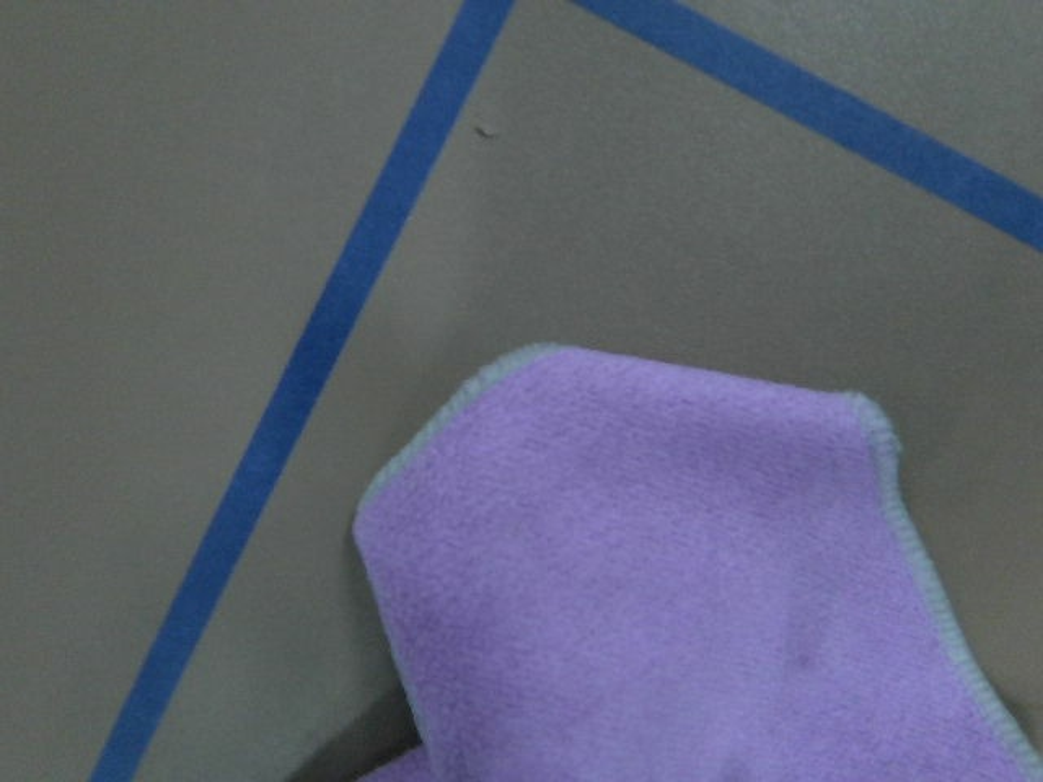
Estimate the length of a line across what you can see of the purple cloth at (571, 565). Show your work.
Actual span ≈ 12.8 cm
Edge pixels: (365, 565), (929, 565)
Span in pixels = 929 - 365 = 564 px
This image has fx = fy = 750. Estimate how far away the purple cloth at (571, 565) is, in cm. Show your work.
Distance = focal length · actual span / span in pixels = 750 · 12.8 / 564 = 17.0 cm
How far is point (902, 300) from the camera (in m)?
0.168
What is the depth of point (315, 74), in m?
0.166
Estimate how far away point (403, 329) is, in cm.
17.4
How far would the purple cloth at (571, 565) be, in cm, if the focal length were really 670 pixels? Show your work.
Distance = focal length · actual span / span in pixels = 670 · 12.8 / 564 = 15.2 cm
